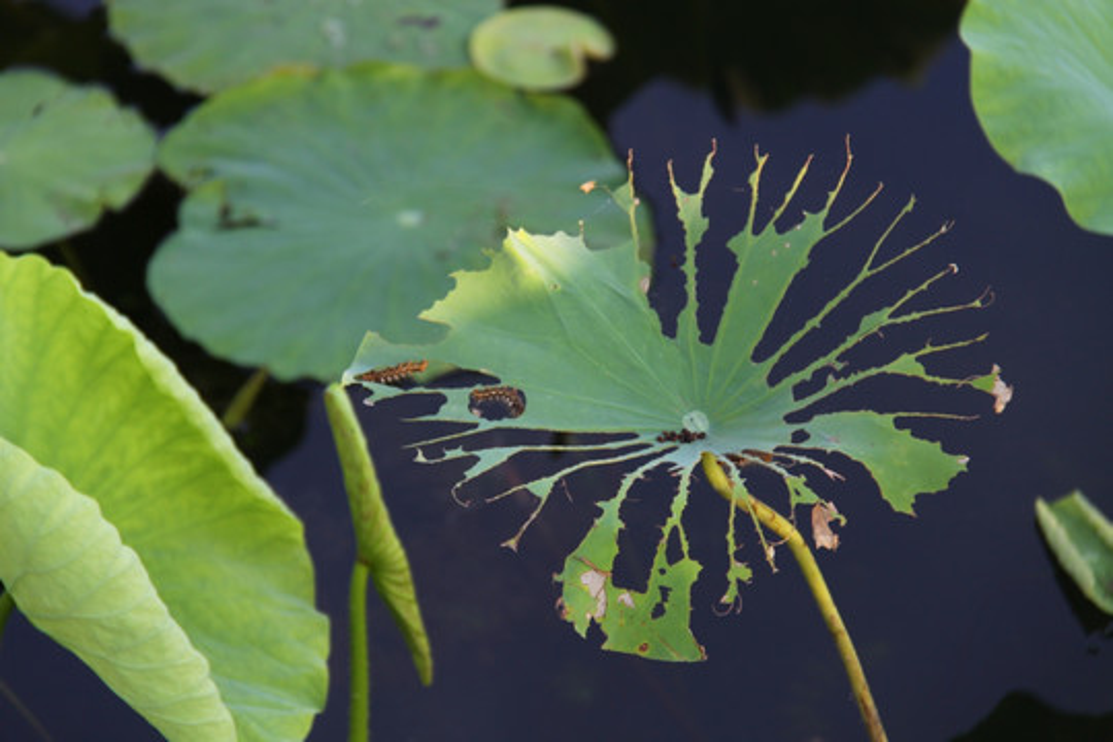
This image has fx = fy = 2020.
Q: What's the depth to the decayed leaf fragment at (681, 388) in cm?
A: 108.0 centimetres
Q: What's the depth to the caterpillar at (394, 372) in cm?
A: 108.6 centimetres
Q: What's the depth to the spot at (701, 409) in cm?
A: 107.6 centimetres
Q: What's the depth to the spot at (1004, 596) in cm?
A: 141.2 centimetres
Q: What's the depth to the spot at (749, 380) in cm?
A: 107.7 centimetres
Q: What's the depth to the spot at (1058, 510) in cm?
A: 142.8 centimetres
